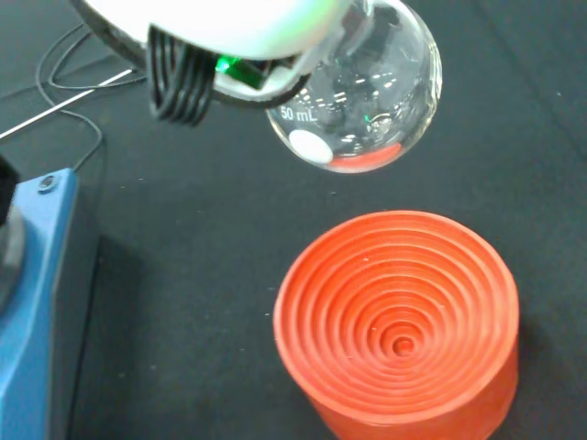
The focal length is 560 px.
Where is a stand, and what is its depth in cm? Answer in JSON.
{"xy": [399, 330], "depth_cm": 25.8}
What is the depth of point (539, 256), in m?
0.278
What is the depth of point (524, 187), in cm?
30.7
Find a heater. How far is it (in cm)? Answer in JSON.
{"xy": [37, 302], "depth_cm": 27.2}
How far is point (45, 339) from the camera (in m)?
0.269
